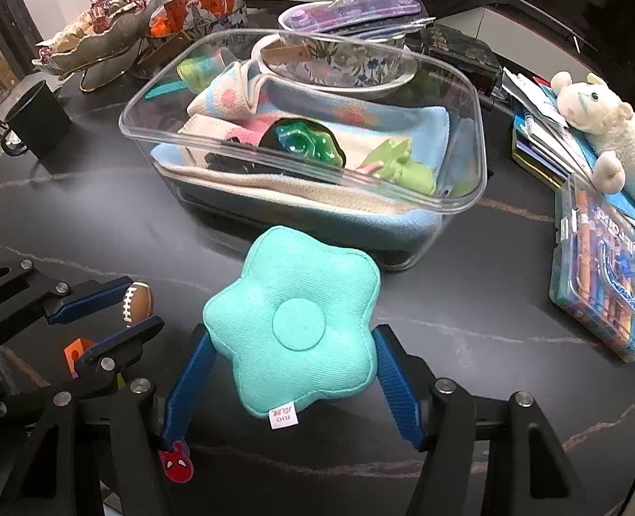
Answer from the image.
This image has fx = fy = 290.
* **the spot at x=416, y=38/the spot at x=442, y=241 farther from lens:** the spot at x=416, y=38
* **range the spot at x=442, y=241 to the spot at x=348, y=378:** 15.7 cm
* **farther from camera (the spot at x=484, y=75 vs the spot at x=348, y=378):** the spot at x=484, y=75
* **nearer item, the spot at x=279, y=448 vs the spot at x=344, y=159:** the spot at x=279, y=448
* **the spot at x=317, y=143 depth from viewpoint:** 17.3 cm
